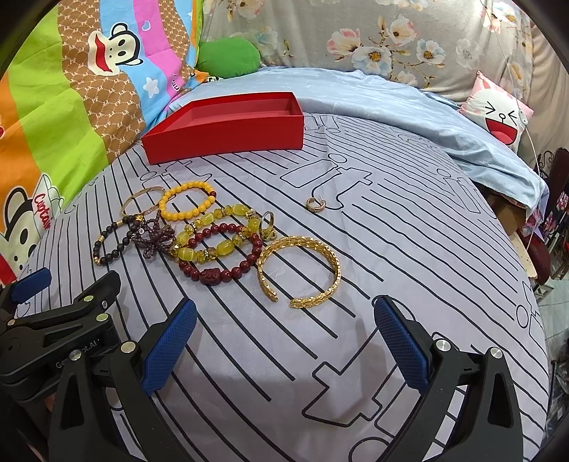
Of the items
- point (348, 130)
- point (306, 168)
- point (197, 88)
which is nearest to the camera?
point (306, 168)

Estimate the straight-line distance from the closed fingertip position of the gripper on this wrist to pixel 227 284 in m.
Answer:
0.047

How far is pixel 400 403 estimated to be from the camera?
0.285 ft

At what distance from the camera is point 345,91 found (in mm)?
533

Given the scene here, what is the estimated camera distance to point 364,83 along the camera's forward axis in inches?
30.22

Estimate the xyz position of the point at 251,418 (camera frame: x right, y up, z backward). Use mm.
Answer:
(-18, -95, -87)

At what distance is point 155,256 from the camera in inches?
6.58

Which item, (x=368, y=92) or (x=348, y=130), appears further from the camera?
(x=368, y=92)

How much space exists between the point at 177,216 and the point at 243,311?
0.389ft

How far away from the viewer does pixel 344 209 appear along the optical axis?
202mm

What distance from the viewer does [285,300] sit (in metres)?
0.141

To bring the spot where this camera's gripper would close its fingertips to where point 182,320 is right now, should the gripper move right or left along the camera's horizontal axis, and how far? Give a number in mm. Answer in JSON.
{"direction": "left", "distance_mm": 51}

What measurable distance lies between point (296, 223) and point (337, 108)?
0.376 metres

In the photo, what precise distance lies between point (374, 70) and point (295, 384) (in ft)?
4.443

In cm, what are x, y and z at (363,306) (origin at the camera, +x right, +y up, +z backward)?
(5.1, -4.5, -13.5)

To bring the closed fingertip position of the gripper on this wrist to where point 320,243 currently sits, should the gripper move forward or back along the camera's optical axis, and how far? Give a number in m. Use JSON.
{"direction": "forward", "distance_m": 0.037}

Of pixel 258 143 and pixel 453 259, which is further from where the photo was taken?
pixel 258 143

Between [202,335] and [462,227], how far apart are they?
0.265m

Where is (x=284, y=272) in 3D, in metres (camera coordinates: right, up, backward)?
(-0.001, -0.024, -0.157)

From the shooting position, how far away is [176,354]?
0.083 metres

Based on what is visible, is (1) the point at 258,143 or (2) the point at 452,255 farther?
(1) the point at 258,143

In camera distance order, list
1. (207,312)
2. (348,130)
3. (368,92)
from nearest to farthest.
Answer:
(207,312) → (348,130) → (368,92)

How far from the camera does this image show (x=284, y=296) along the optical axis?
0.471ft

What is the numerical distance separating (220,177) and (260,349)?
196 millimetres

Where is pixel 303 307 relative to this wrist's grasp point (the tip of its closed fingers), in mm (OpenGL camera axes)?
(11, -8, -8)

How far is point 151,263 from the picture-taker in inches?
6.38

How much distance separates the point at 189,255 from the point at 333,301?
10.9cm
